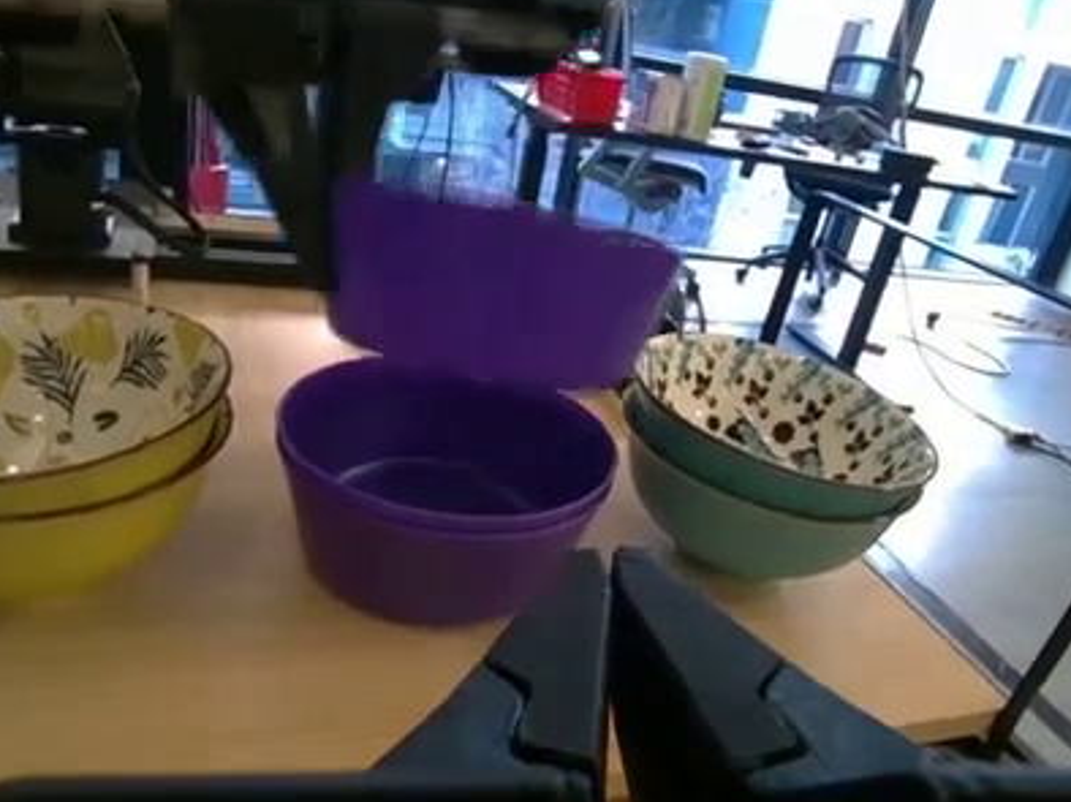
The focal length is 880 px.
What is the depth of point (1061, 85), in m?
3.683
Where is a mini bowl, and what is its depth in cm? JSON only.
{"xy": [765, 420], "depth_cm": 38.7}
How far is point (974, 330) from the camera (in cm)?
373.6
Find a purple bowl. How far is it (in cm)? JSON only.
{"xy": [463, 455], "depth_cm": 35.9}
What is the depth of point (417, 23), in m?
0.251
